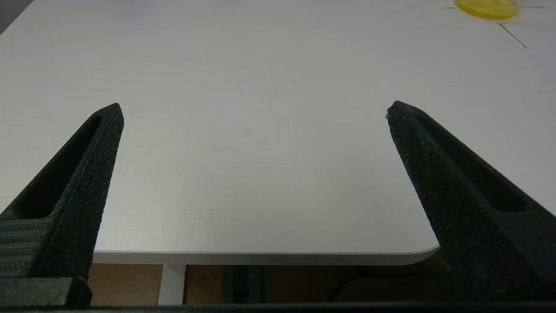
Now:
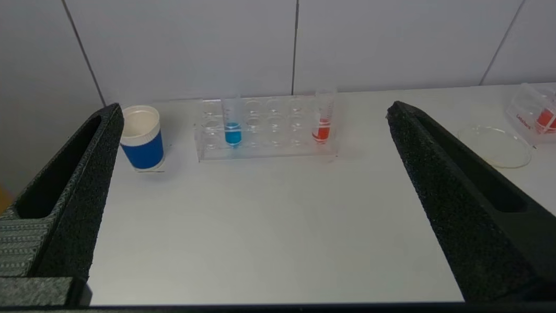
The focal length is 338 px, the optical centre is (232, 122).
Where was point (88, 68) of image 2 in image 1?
out of view
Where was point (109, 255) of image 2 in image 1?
[71, 37]
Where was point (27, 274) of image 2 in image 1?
on the gripper
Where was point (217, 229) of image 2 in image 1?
[201, 21]
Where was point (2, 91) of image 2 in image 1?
out of view
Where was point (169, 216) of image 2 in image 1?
[145, 12]
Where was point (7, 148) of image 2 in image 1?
out of view
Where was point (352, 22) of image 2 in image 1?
out of view
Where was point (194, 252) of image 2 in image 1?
[173, 36]
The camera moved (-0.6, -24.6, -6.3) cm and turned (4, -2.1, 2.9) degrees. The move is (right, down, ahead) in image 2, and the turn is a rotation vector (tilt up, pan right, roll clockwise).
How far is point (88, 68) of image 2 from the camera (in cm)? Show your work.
Same point in image 1: out of view, so can't triangulate
Depth ≈ 69.0 cm
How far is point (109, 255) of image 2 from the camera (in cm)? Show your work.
Same point in image 1: (71, 37)
Lens distortion: small
With the camera's turn undone = (71, 37) rotated by (-4, 2.1, -2.9) degrees = (85, 71)
Disparity in y = 71 − 255 = -184 px
Pixels from centre = 71 − 122 = -51 px
Depth = (focal length × move down − pixels from centre × move ahead) ÷ disparity = (338 × (-24.6) − (-51) × (-6.3)) ÷ (-184) = (-8314.8 − 321.3) ÷ (-184) = -8636.1 ÷ (-184) = 46.9 cm
